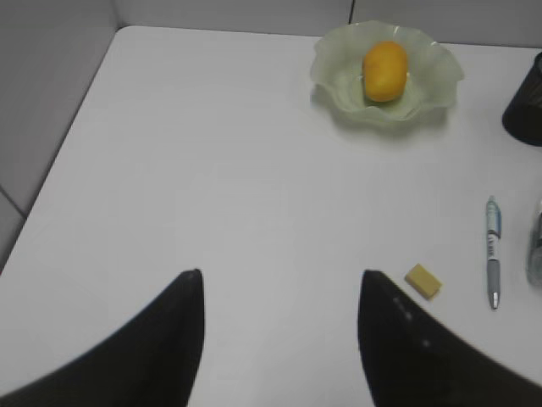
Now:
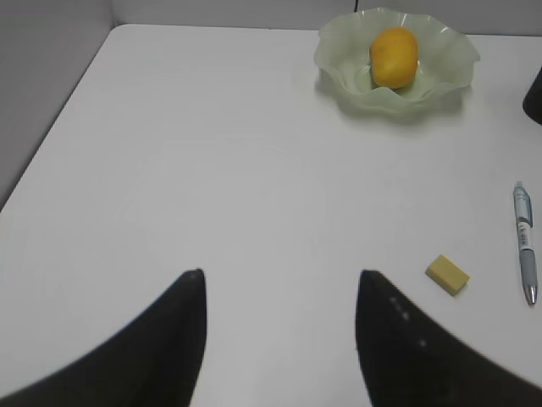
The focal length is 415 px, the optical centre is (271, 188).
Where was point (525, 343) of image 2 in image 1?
[485, 343]
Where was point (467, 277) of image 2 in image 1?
[440, 284]
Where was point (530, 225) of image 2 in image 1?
[498, 238]
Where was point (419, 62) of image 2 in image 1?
[409, 74]
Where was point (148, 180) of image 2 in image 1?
[158, 188]
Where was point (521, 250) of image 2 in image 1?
[488, 260]
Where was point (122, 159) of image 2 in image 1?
[133, 168]
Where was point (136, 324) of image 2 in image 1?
on the gripper
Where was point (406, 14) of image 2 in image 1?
[397, 27]
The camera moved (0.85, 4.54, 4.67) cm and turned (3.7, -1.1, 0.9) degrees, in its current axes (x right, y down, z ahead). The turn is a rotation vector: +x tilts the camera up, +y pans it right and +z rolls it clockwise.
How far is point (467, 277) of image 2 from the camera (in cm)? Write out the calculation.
In image 1: (440, 284)
Lens distortion: small
With the camera's turn undone = (440, 284) rotated by (-3.7, 1.1, -0.9) degrees = (454, 311)
Parallax in y = 311 − 277 = 34 px
Pixels from centre = 311 − 188 = 123 px
Depth = (focal length × move down − pixels from centre × move ahead) / parallax = (415 × 4.54 − 123 × 4.67) / 34 = (1884.1 − 574.41) / 34 = 1309.69 / 34 = 38.5 cm
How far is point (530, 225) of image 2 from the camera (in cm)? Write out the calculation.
In image 1: (498, 238)
Lens distortion: small
With the camera's turn undone = (498, 238) rotated by (-3.7, 1.1, -0.9) degrees = (512, 262)
Parallax in y = 262 − 225 = 37 px
Pixels from centre = 262 − 188 = 74 px
Depth = (focal length × move down − pixels from centre × move ahead) / parallax = (415 × 4.54 − 74 × 4.67) / 37 = (1884.1 − 345.58) / 37 = 1538.52 / 37 = 41.6 cm
